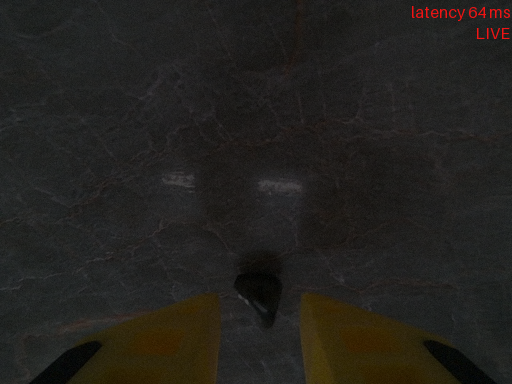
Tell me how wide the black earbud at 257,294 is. 14 mm.
